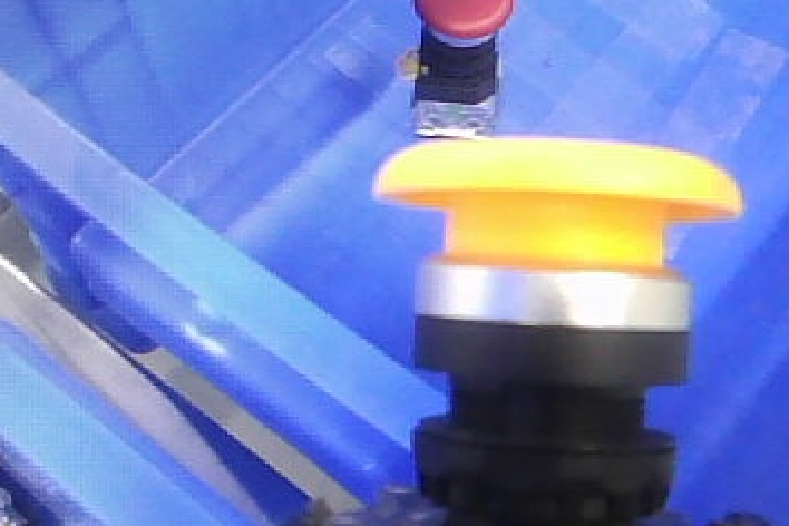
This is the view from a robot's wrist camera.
how wide the yellow-capped button is? (Unit: cm) No need to be exact.
=> About 1 centimeter.
Along whichever side is longest, how long is the yellow-capped button? (Unit: cm) No need to be exact.
=> About 4 centimeters.
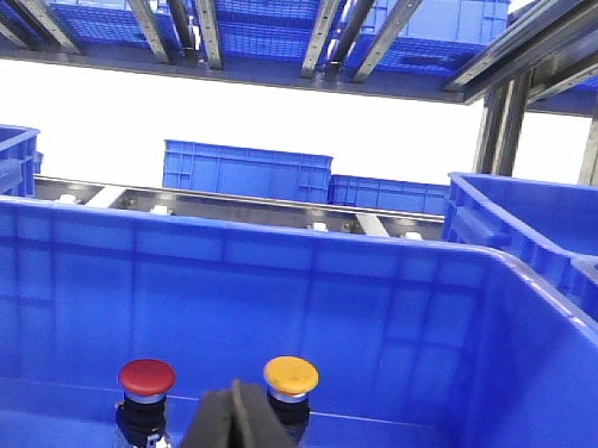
how wide the yellow button located at column 292, row 375 is? (Unit: cm) No need to be exact.
=> About 4 centimeters.
